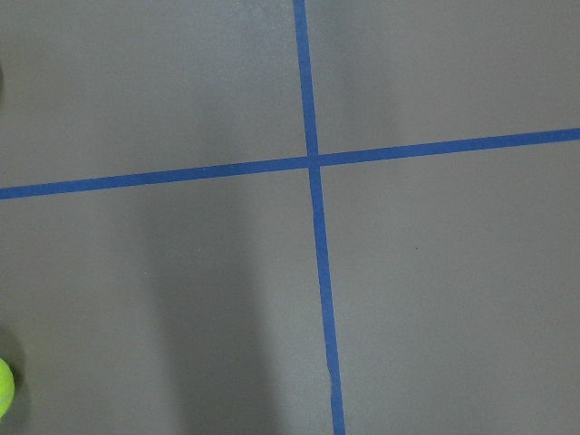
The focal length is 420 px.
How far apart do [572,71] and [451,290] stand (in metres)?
0.214

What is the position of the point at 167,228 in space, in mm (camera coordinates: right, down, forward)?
(-109, 11, 369)

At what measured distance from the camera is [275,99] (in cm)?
36.4

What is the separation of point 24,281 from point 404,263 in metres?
0.338

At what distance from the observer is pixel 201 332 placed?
370 millimetres

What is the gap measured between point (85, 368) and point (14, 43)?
0.971 feet

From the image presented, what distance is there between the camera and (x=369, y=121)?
36.2cm

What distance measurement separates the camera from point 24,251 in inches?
14.69

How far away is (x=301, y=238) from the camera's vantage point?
0.366 meters

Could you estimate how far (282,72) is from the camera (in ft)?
1.192

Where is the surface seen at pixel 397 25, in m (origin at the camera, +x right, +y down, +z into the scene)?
(0.092, -0.164, 0.359)

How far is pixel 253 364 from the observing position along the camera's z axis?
1.212 feet

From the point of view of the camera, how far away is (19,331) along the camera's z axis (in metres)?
0.374

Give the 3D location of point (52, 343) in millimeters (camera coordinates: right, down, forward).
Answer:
(-213, 115, 374)

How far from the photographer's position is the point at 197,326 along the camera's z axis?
0.370 meters

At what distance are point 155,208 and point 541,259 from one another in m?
0.339

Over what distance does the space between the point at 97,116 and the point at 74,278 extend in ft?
0.477

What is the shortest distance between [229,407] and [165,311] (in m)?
0.103
